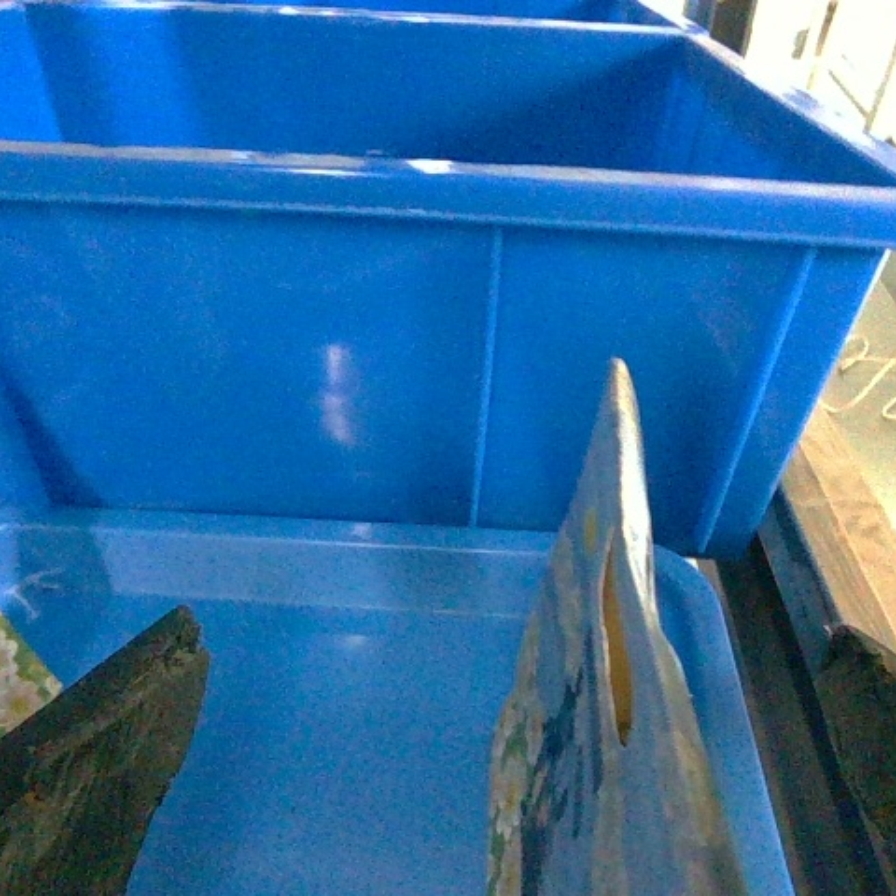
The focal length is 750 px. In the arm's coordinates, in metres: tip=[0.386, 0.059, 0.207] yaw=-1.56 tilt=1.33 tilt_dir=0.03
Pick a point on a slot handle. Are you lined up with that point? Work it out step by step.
Slot handle: at (607, 728)
Where the gripper would land if it went straight down: below the image
Gap right in the image ≈ 0.017 m
Gap up in the image ≈ 0.005 m
Image right, in the arm's axes = (cos(yaw), sin(yaw)) = (cos(-1.56), sin(-1.56)) = (0.011, -1.000)
Image up, in the arm's axes = (-sin(yaw), cos(yaw)) = (1.000, 0.011)
Move = gap right × image right + gap up × image up = 0.017 × (0.011, -1.000) + 0.005 × (1.000, 0.011) = (0.005, -0.017) m
New position = tip + move = (0.386, 0.059) + (0.005, -0.017) = (0.391, 0.042) m
Length of the move = √(0.005² + (-0.017)²) = 0.018 m
Lined up (within 0.02 m)? 0.018 < 0.02, so yes
